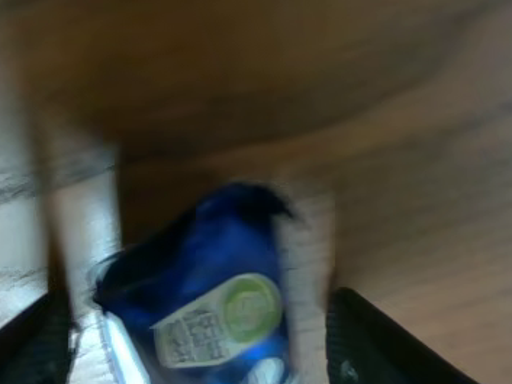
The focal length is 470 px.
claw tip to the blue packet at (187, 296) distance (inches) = 1.1
